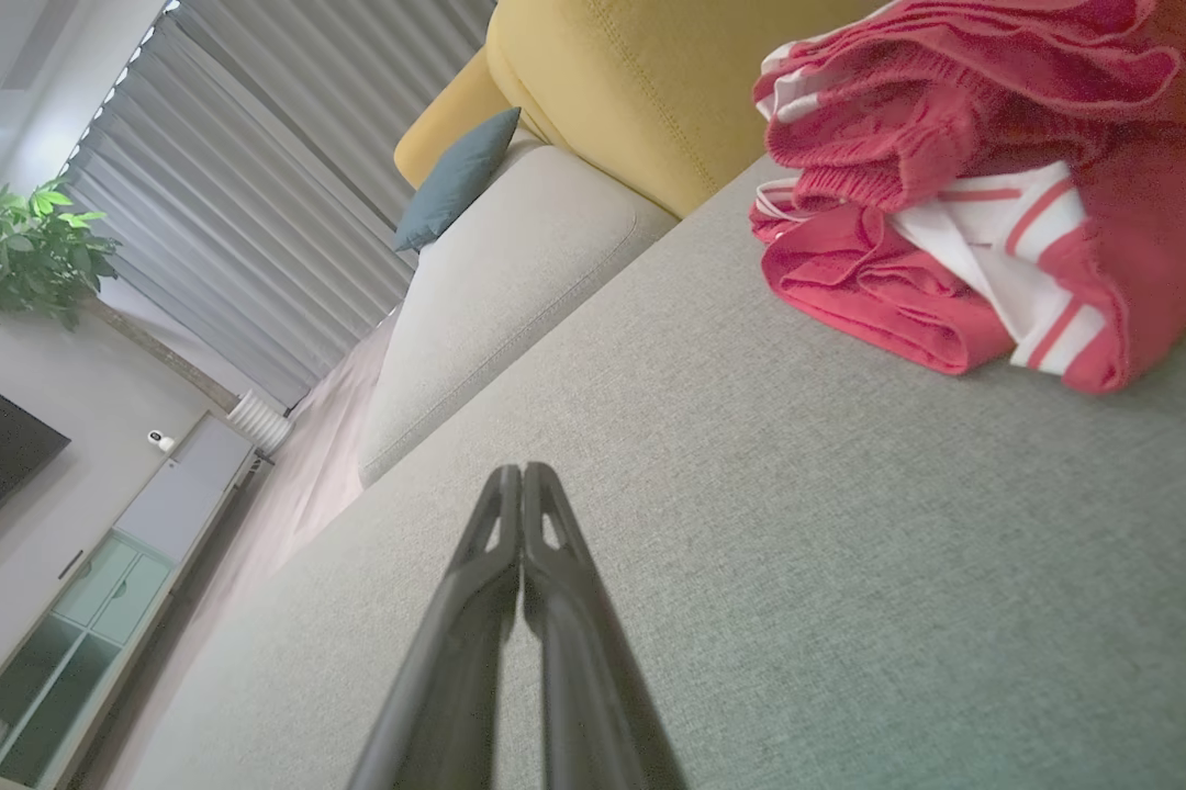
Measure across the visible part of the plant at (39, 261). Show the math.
True size ≈ 67.8 cm
Edges: (26, 194), (52, 320)
Size in the image = √((52 - 26)² + (320 - 194)²) = 129 px
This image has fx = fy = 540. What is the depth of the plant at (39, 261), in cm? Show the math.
Depth = focal length × true size / size in the image = 540 × 67.8 / 129 = 283.8 cm
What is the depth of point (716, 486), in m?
0.22
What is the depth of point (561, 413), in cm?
34.2
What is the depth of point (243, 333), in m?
4.00
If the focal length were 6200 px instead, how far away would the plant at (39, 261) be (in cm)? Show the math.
Depth = focal length × true size / size in the image = 6200 × 67.8 / 129 = 3258.6 cm
